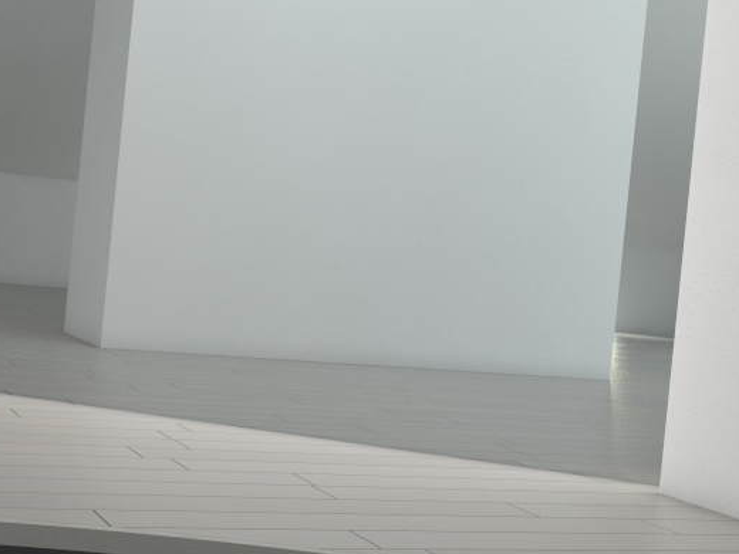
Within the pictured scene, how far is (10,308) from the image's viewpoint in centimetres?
717

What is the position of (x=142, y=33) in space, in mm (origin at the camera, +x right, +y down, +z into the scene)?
(-976, -1053, 5354)

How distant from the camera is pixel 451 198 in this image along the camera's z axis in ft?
20.0

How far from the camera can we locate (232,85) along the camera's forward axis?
5.55m

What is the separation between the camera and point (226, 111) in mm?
5545

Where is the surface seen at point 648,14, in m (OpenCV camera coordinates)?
(2.15, -2.04, 10.03)

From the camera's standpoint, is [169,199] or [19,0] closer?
[169,199]

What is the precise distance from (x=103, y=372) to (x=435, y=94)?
7.77 feet

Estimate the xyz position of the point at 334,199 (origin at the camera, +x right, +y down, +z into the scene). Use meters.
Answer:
(-0.16, -0.36, 5.81)

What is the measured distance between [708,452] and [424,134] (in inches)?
127

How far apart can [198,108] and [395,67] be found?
100 centimetres

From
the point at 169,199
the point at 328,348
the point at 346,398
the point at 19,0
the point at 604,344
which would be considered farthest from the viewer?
the point at 19,0

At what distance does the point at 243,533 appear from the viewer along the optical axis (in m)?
2.18

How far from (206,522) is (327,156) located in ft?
12.1

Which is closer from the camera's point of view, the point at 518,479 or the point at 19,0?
the point at 518,479

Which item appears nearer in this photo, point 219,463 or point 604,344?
point 219,463

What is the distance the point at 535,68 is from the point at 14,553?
4659 mm

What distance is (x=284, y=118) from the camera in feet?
18.6

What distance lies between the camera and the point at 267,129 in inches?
222

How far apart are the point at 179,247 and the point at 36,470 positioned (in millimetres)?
3022

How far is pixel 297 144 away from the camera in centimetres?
571

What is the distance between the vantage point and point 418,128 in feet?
19.6

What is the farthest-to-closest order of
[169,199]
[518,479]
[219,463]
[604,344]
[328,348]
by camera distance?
[604,344], [328,348], [169,199], [518,479], [219,463]
